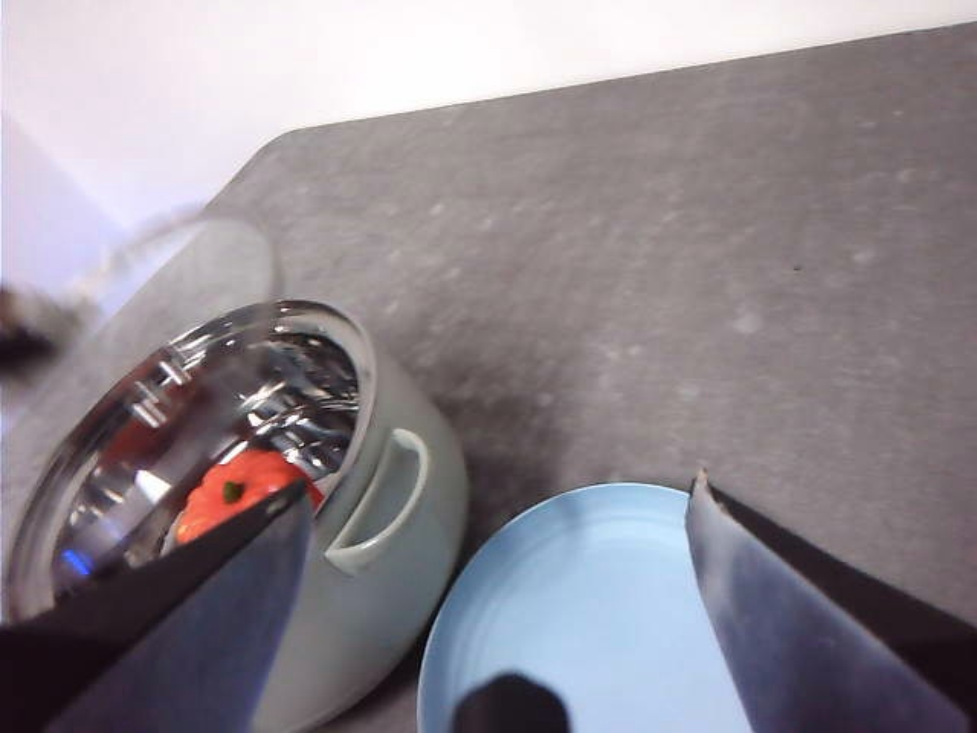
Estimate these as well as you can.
Prompt: Relative to the gripper, how far over to the left or right is the pumpkin @ (234,492)?
Response: 149 mm left.

Prompt: How far in front of the end effector tip, along its axis, is the pumpkin @ (234,492)?
Response: 220 mm.

